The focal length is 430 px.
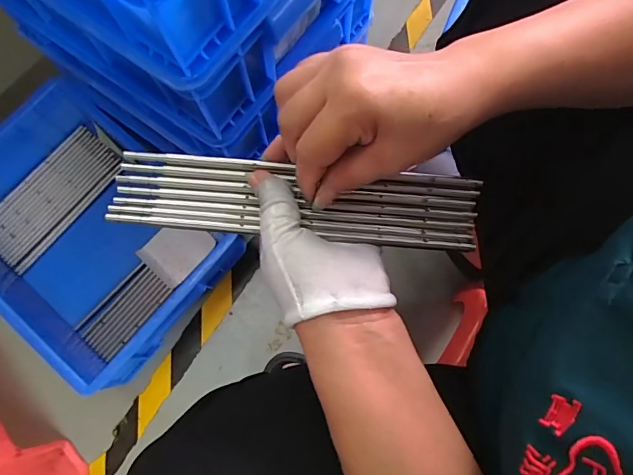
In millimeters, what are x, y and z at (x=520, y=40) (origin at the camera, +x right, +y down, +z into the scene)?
(122, -118, 260)

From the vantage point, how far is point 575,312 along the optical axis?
0.761ft

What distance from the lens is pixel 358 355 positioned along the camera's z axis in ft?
0.834

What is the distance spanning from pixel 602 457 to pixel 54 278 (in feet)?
2.486

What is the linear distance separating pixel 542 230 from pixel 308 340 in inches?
10.34

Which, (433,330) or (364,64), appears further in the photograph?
(433,330)

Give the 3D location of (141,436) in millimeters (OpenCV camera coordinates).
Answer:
(-264, 301, 657)

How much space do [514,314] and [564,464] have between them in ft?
0.643

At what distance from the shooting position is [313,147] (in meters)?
0.249

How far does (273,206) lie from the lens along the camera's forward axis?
27.7cm

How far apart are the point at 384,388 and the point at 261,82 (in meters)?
0.325

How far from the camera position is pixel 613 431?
0.165 meters

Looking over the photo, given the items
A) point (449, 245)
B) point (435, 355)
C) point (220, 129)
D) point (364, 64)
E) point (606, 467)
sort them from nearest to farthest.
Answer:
point (606, 467) → point (364, 64) → point (449, 245) → point (220, 129) → point (435, 355)

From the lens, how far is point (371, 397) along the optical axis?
0.248 m

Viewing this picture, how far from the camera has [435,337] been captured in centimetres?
67.1

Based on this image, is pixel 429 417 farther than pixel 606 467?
Yes

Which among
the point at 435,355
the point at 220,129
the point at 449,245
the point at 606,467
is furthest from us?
the point at 435,355

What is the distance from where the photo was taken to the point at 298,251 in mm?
263

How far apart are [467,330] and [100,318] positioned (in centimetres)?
55.1

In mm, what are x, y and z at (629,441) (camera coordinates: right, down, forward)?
(114, 74, 158)

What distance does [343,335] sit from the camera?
0.255 metres

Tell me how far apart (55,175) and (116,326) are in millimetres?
291

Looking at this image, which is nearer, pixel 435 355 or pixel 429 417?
pixel 429 417
